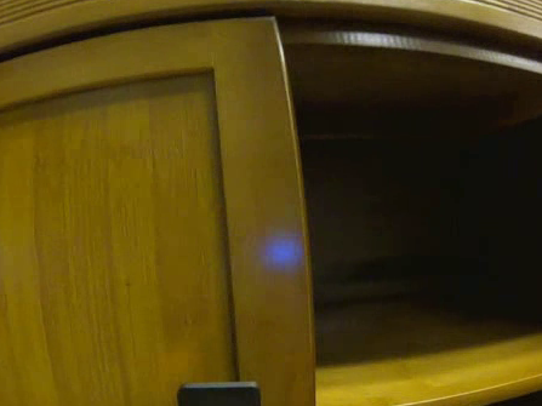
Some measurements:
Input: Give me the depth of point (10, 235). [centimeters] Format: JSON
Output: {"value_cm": 15.9}
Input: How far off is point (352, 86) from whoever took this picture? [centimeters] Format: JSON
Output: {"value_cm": 29.2}
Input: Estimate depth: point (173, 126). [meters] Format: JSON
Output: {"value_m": 0.174}
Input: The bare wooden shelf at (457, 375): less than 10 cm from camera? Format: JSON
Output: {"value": false}
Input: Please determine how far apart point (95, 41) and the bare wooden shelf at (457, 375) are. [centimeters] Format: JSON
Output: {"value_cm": 29.0}
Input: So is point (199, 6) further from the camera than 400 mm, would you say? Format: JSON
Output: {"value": false}
